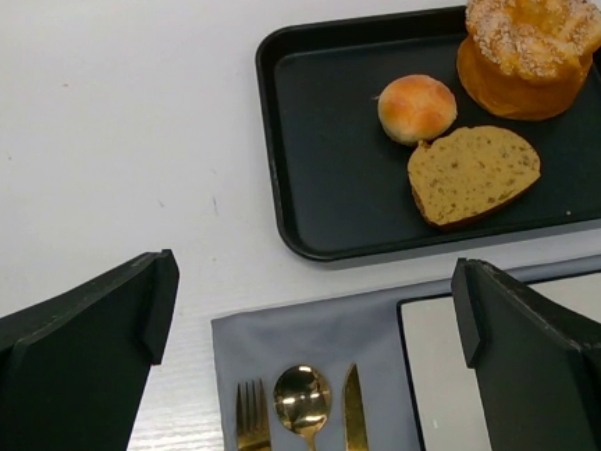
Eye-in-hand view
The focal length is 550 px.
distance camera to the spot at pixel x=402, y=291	41.3cm
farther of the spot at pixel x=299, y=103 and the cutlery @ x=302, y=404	the spot at pixel x=299, y=103
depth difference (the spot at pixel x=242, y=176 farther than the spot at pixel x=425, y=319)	7.7cm
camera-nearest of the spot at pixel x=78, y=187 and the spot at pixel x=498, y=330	the spot at pixel x=498, y=330
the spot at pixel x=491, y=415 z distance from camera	12.5cm
